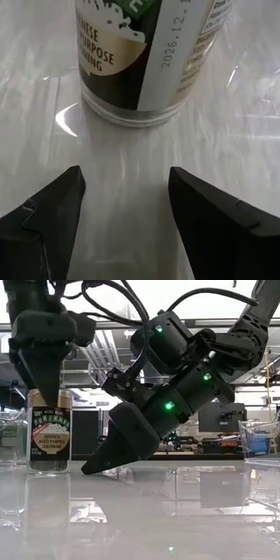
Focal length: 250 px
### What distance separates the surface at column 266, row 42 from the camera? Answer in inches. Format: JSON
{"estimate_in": 6.9}

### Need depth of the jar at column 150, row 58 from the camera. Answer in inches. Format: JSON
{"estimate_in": 3.5}

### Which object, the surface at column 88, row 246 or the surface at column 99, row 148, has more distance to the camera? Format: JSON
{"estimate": "surface at column 99, row 148"}

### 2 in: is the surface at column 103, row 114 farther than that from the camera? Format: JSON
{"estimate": true}

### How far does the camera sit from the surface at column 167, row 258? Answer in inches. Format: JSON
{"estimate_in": 4.1}

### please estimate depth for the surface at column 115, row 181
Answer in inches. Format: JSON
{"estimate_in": 4.5}

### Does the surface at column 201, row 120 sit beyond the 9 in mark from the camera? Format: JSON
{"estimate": false}

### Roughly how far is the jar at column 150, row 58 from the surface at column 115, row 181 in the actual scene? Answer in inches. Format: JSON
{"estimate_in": 2.2}

